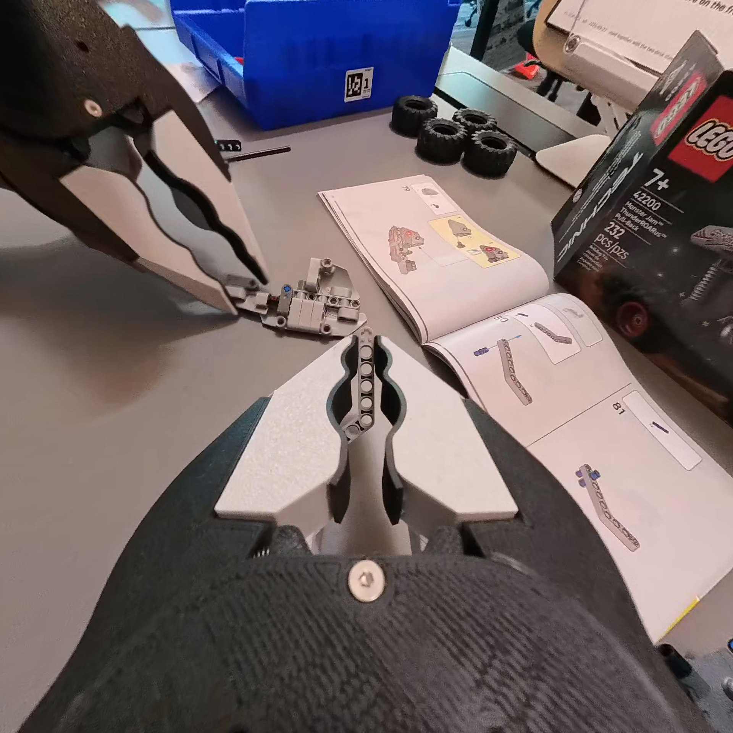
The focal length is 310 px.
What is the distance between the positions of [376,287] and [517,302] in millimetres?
114

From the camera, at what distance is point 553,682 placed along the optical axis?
0.131 feet

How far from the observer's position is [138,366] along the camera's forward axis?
0.195m

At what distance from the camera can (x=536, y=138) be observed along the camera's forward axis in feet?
1.370

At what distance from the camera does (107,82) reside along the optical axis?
143 millimetres

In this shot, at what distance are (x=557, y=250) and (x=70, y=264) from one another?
406mm

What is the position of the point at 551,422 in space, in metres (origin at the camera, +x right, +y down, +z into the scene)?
(0.118, 0.036, 0.197)

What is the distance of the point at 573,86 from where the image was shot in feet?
6.532

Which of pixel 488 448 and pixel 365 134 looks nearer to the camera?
pixel 488 448

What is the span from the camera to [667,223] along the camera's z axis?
195 millimetres

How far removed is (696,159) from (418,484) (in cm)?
24.9

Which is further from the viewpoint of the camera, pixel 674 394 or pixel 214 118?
pixel 214 118

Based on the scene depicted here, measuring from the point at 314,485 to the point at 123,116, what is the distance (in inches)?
7.94

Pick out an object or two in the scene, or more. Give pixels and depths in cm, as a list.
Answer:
- blue bin (317, 51): 32.4 cm
- open instruction booklet (456, 277): 24.4 cm

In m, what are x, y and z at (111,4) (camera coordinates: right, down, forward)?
(-0.438, -0.621, 0.528)

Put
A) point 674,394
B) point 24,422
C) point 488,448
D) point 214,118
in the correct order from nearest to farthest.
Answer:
point 488,448 < point 24,422 < point 674,394 < point 214,118

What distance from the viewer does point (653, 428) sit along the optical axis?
20.5cm

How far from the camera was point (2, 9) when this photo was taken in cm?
11.9
